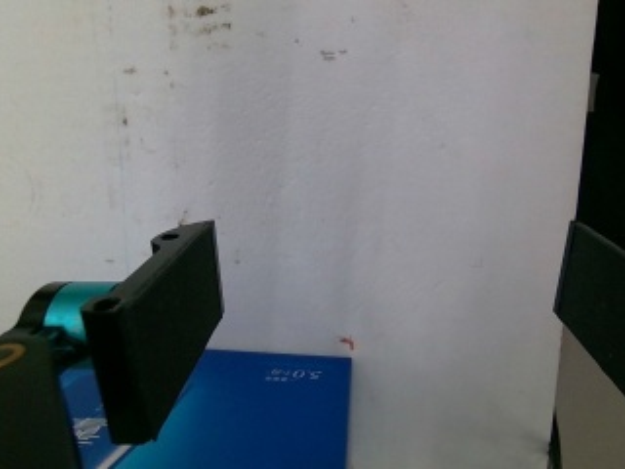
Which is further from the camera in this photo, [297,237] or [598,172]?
[598,172]

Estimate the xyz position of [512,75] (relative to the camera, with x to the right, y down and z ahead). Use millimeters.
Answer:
(124, -99, 251)

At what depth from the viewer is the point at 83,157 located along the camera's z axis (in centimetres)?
29.2

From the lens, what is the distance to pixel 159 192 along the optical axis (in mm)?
290

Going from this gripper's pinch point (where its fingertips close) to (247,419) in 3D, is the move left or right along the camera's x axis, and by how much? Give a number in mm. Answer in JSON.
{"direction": "left", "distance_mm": 54}

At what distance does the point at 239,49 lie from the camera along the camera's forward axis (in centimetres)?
26.9

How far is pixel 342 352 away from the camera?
0.958 ft

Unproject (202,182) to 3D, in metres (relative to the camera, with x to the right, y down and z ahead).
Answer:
(-0.071, -0.034, 0.285)

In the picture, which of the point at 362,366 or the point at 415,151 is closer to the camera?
the point at 415,151

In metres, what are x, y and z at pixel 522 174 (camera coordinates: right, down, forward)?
(0.134, -0.038, 0.260)

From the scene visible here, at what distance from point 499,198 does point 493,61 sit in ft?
0.278

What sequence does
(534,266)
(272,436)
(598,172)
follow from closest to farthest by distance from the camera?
(272,436), (534,266), (598,172)

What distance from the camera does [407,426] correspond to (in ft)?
0.969

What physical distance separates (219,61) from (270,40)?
3.5 cm

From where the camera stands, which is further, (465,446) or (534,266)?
(465,446)

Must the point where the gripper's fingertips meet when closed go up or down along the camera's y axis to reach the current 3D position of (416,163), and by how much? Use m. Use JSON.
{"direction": "up", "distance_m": 0.053}

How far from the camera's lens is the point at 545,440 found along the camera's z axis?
28.5cm

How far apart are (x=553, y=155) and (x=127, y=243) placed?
28.6 centimetres

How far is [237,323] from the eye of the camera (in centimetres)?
29.8

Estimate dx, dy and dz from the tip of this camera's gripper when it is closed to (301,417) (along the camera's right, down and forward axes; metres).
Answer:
(-0.026, 0.090, 0.116)

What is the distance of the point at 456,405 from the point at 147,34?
12.56 inches

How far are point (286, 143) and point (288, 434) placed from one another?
0.170 meters

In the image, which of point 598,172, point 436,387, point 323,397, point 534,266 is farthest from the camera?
point 598,172

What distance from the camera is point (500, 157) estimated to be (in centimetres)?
25.9

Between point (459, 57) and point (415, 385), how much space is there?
219 mm

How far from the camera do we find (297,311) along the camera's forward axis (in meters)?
0.291

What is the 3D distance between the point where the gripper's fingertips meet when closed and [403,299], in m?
0.178
